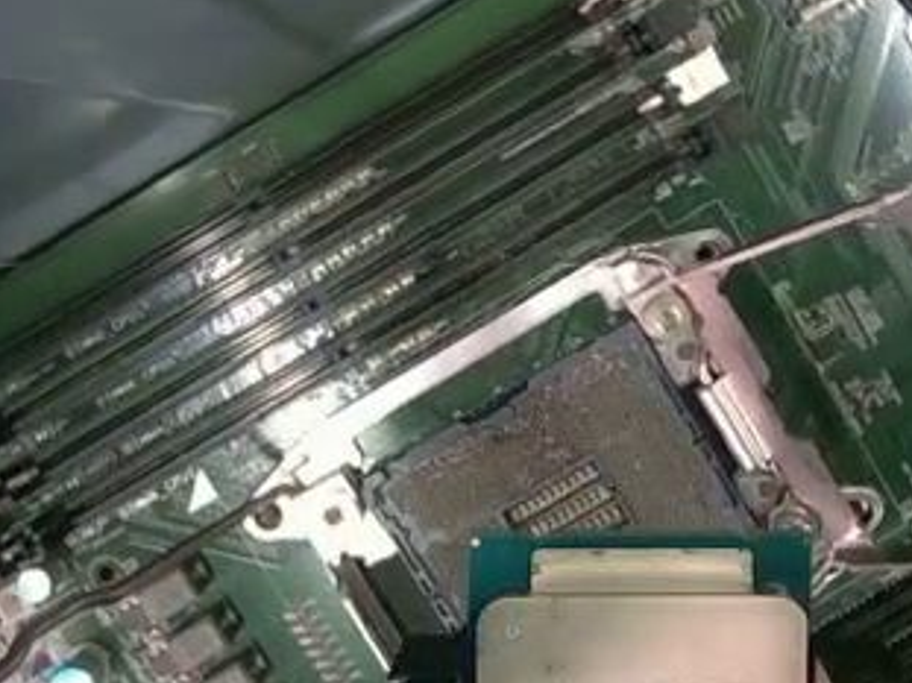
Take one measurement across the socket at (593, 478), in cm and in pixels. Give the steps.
Physical span ≈ 5.7 cm
Edge pixels: (428, 580), (690, 419)
Apparent span = √((690 - 428)² + (580 - 419)²) = 308 px
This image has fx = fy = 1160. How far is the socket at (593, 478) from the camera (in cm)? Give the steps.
Depth = focal length · physical span / apparent span = 1160 · 5.7 / 308 = 21.5 cm
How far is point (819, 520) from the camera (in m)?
0.21
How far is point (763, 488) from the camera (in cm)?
21.6
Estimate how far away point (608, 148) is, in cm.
21.2
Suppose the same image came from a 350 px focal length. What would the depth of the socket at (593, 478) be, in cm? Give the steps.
Depth = focal length · physical span / apparent span = 350 · 5.7 / 308 = 6.5 cm
